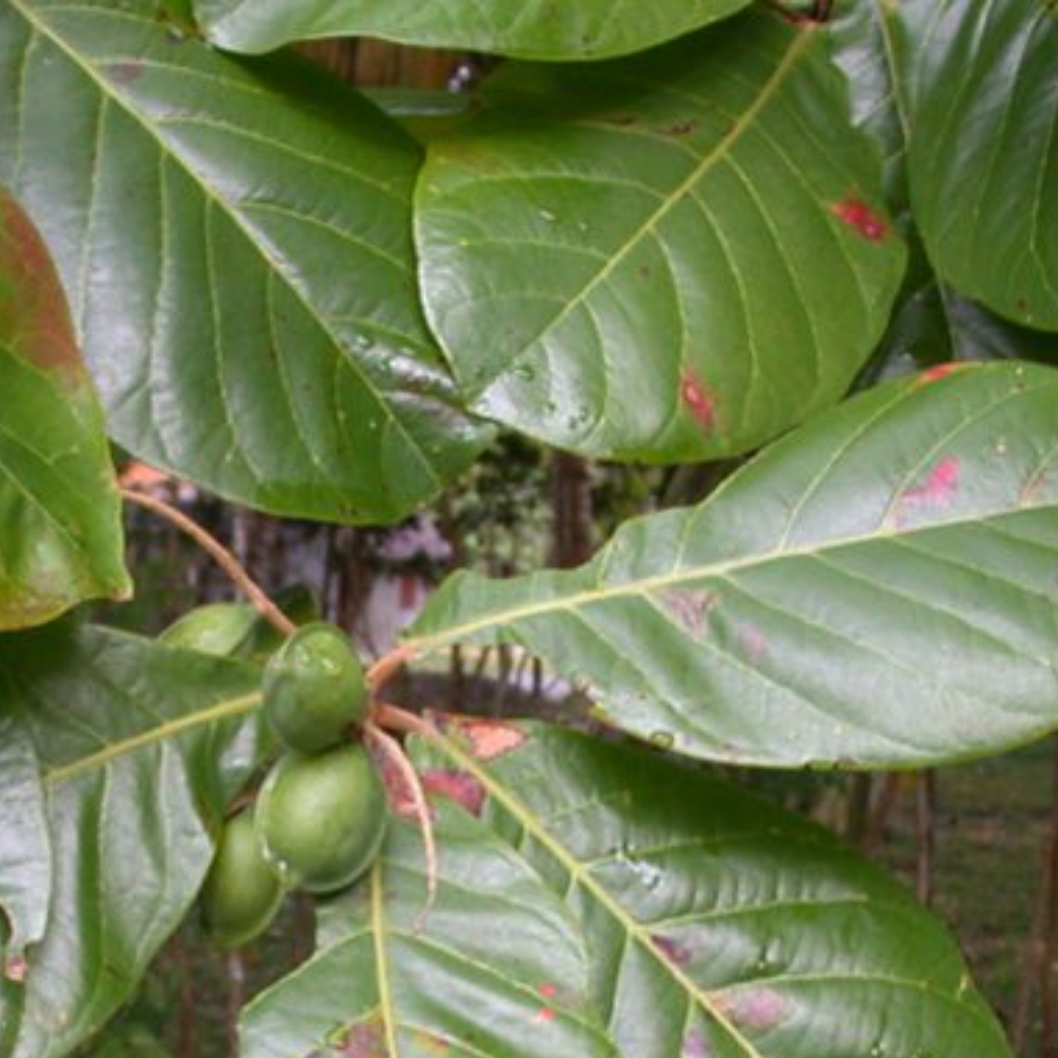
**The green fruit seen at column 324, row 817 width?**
Roughly 3.6 cm

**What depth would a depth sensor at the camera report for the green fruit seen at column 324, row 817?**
Roughly 92.9 cm

